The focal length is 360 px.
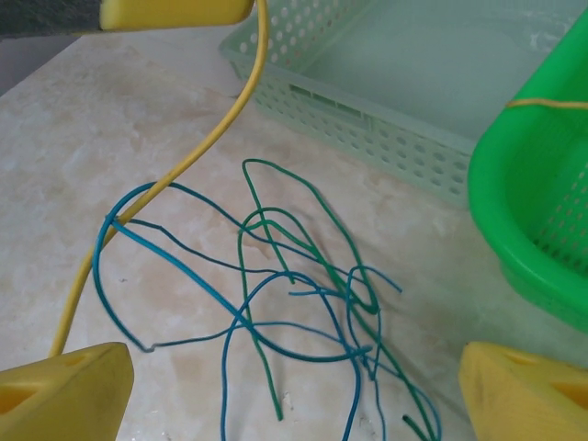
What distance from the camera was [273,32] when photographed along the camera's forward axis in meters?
0.351

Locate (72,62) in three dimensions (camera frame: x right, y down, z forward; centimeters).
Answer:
(-33.7, -24.6, 54.2)

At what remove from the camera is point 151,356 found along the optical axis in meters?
0.273

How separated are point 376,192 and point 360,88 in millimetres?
130

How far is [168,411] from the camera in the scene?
249mm

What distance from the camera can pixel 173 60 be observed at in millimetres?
405

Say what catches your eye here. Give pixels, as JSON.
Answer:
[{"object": "yellow cable", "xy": [221, 129]}]

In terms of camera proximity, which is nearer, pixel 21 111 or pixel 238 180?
pixel 238 180

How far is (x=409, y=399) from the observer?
8.72 inches

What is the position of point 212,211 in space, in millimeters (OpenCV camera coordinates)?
(-75, -12, 332)

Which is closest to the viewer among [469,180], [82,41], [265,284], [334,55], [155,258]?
[469,180]

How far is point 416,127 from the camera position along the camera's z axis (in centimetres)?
22.4

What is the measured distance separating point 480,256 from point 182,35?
29.8cm

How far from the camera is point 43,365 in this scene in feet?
0.254

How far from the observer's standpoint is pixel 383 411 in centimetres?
22.1

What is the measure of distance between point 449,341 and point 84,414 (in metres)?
0.218

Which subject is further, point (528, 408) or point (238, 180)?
point (238, 180)

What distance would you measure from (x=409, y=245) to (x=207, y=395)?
0.594 feet
